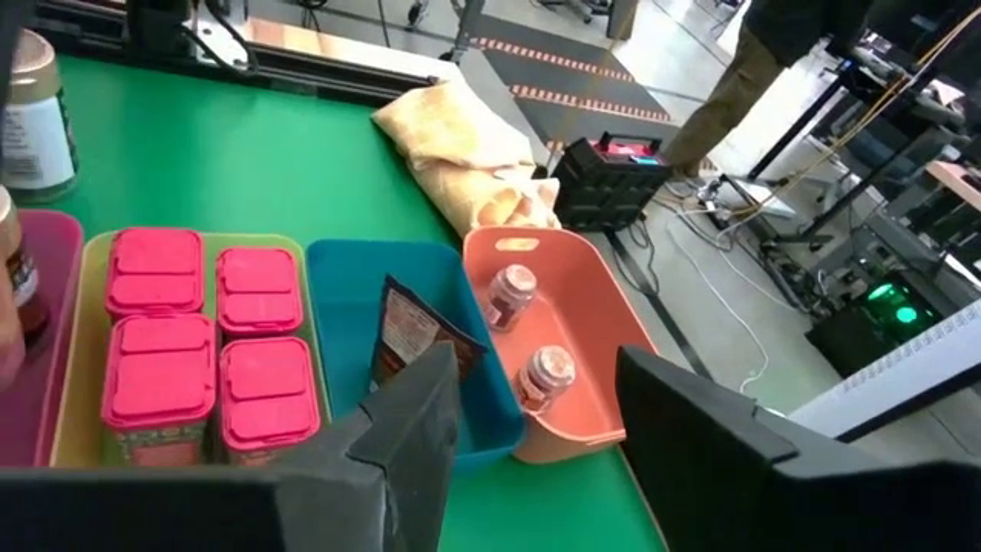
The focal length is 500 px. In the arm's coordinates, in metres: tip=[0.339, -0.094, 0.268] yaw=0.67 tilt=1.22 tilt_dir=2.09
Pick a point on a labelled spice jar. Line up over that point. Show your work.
Labelled spice jar: at (512, 289)
Where the gripper would land: below the picture
Error right in the picture ≈ 0.085 m
Error up in the picture ≈ 0.253 m
Picture right, in the arm's axes = (cos(yaw), sin(yaw)) = (cos(0.67), sin(0.67)) = (0.784, 0.621)
Picture up, in the arm's axes = (-sin(yaw), cos(yaw)) = (-0.621, 0.784)
Move = error right · picture right + error up · picture up = 0.085 · (0.784, 0.621) + 0.253 · (-0.621, 0.784) = (-0.090, 0.251) m
New position = tip + move = (0.339, -0.094) + (-0.090, 0.251) = (0.249, 0.157) m
Length of the move = √((-0.090)² + 0.251²) = 0.267 m
Lined up already (within 0.02 m)? 0.267 ≥ 0.02, so no
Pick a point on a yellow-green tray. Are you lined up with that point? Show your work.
Yellow-green tray: at (83, 450)
Where the gripper would land: below the picture
Error right in the picture ≈ -0.152 m
Error up in the picture ≈ 0.062 m
Picture right, in the arm's axes = (cos(yaw), sin(yaw)) = (cos(0.67), sin(0.67)) = (0.784, 0.621)
Picture up, in the arm's axes = (-sin(yaw), cos(yaw)) = (-0.621, 0.784)
Move = error right · picture right + error up · picture up = -0.152 · (0.784, 0.621) + 0.062 · (-0.621, 0.784) = (-0.158, -0.046) m
New position = tip + move = (0.339, -0.094) + (-0.158, -0.046) = (0.181, -0.140) m
Length of the move = √((-0.158)² + (-0.046)²) = 0.165 m
Lined up (within 0.02 m)? 0.165 ≥ 0.02, so no
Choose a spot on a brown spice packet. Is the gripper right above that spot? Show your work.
Brown spice packet: at (414, 327)
Where the gripper would land: below the picture
Error right in the picture ≈ 0.002 m
Error up in the picture ≈ 0.158 m
Picture right, in the arm's axes = (cos(yaw), sin(yaw)) = (cos(0.67), sin(0.67)) = (0.784, 0.621)
Picture up, in the arm's axes = (-sin(yaw), cos(yaw)) = (-0.621, 0.784)
Move = error right · picture right + error up · picture up = 0.002 · (0.784, 0.621) + 0.158 · (-0.621, 0.784) = (-0.097, 0.125) m
New position = tip + move = (0.339, -0.094) + (-0.097, 0.125) = (0.242, 0.031) m
Length of the move = √((-0.097)² + 0.125²) = 0.158 m
Lined up (within 0.02 m)? 0.158 ≥ 0.02, so no
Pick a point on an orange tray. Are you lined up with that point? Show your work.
Orange tray: at (580, 316)
Where the gripper would land: below the picture
Error right in the picture ≈ 0.171 m
Error up in the picture ≈ 0.274 m
Picture right, in the arm's axes = (cos(yaw), sin(yaw)) = (cos(0.67), sin(0.67)) = (0.784, 0.621)
Picture up, in the arm's axes = (-sin(yaw), cos(yaw)) = (-0.621, 0.784)
Move = error right · picture right + error up · picture up = 0.171 · (0.784, 0.621) + 0.274 · (-0.621, 0.784) = (-0.036, 0.321) m
New position = tip + move = (0.339, -0.094) + (-0.036, 0.321) = (0.303, 0.227) m
Length of the move = √((-0.036)² + 0.321²) = 0.323 m
Lined up (within 0.02 m)? 0.323 ≥ 0.02, so no
